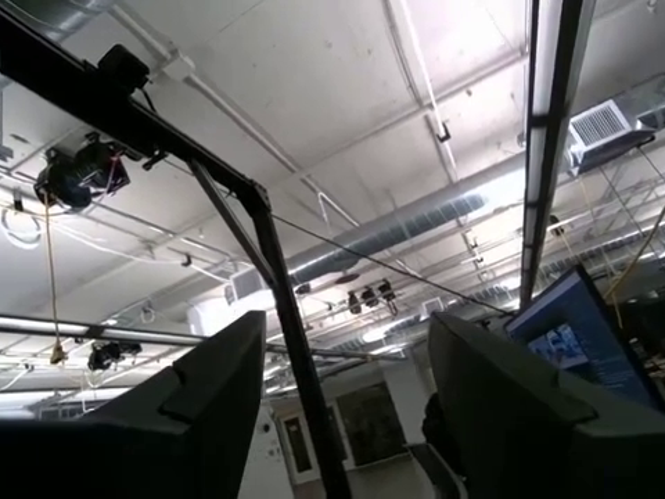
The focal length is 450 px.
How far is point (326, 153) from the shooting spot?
3193 mm

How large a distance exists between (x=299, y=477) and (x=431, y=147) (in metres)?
3.865

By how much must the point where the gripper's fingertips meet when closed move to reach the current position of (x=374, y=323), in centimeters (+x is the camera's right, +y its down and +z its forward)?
(52.3, 92.0, 564.9)

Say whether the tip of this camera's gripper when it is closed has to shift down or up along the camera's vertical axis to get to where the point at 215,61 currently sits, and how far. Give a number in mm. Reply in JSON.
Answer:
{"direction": "up", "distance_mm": 986}

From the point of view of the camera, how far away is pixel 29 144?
231.3cm

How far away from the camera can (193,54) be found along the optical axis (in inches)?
86.85

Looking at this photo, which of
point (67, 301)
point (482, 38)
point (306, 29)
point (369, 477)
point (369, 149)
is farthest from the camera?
point (369, 477)

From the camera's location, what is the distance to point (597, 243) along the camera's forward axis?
563.3 centimetres

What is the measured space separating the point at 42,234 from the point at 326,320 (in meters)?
3.488

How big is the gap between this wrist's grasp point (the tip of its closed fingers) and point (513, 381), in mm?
45

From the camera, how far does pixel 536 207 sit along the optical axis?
324.1cm

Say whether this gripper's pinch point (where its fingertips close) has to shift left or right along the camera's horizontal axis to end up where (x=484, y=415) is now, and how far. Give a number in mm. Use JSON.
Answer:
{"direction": "right", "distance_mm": 23}

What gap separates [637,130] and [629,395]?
321.8 cm

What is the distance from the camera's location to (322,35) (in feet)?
7.645

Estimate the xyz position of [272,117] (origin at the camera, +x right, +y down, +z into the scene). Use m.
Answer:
(-0.373, -0.811, 2.747)

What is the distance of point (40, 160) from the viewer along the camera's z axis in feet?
7.986

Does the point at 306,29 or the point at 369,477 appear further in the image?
the point at 369,477

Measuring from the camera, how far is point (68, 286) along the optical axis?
3.683 metres

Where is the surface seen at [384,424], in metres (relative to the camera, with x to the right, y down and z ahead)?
(0.610, 2.081, 5.380)

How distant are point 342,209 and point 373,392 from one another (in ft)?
8.905

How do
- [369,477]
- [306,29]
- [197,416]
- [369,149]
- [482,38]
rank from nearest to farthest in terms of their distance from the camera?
[197,416] < [306,29] < [482,38] < [369,149] < [369,477]

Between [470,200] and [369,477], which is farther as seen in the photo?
[369,477]

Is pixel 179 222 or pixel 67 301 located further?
pixel 67 301

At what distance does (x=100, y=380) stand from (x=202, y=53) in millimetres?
4431

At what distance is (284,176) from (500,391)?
3297 mm

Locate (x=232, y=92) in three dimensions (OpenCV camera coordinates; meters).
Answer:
(-0.563, -0.879, 2.486)

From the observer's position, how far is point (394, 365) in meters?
5.633
